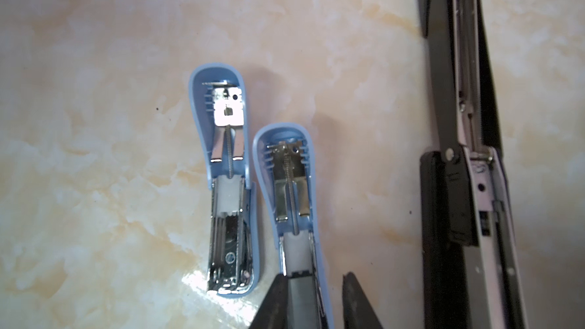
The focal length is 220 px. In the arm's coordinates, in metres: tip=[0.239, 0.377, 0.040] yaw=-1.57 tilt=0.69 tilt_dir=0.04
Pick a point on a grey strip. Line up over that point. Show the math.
Grey strip: at (304, 306)
Where the gripper would land: (312, 274)
Offset right in the picture ≈ -0.004 m
Offset up in the picture ≈ -0.014 m
Picture right, in the arm's axes = (cos(yaw), sin(yaw)) = (cos(-1.57), sin(-1.57)) = (0.001, -1.000)
Picture up, in the arm's axes = (-sin(yaw), cos(yaw)) = (1.000, 0.001)
Move = offset right × picture right + offset up × picture up = -0.004 × (0.001, -1.000) + (-0.014) × (1.000, 0.001) = (-0.014, 0.004) m
Target = tip + move = (0.239, 0.377) + (-0.014, 0.004) = (0.225, 0.381) m
Distance to move = √((-0.014)² + 0.004²) = 0.015 m
Lined up already (within 0.02 m)? 0.015 < 0.02, so yes
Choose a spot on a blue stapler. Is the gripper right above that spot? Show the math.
Blue stapler: at (293, 181)
Where the gripper would land: (312, 274)
Offset right in the picture ≈ -0.009 m
Offset up in the picture ≈ 0.043 m
Picture right, in the arm's axes = (cos(yaw), sin(yaw)) = (cos(-1.57), sin(-1.57)) = (0.001, -1.000)
Picture up, in the arm's axes = (-sin(yaw), cos(yaw)) = (1.000, 0.001)
Move = offset right × picture right + offset up × picture up = -0.009 × (0.001, -1.000) + 0.043 × (1.000, 0.001) = (0.043, 0.009) m
Target = tip + move = (0.239, 0.377) + (0.043, 0.009) = (0.282, 0.386) m
Distance to move = √(0.043² + 0.009²) = 0.044 m
Lined up (within 0.02 m)? 0.044 ≥ 0.02, so no
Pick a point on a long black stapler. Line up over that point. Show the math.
Long black stapler: at (473, 184)
Where the gripper would land: (312, 274)
Offset right in the picture ≈ 0.076 m
Offset up in the picture ≈ 0.040 m
Picture right, in the arm's axes = (cos(yaw), sin(yaw)) = (cos(-1.57), sin(-1.57)) = (0.001, -1.000)
Picture up, in the arm's axes = (-sin(yaw), cos(yaw)) = (1.000, 0.001)
Move = offset right × picture right + offset up × picture up = 0.076 × (0.001, -1.000) + 0.040 × (1.000, 0.001) = (0.040, -0.076) m
Target = tip + move = (0.239, 0.377) + (0.040, -0.076) = (0.279, 0.301) m
Distance to move = √(0.040² + (-0.076)²) = 0.086 m
Lined up already (within 0.02 m)? 0.086 ≥ 0.02, so no
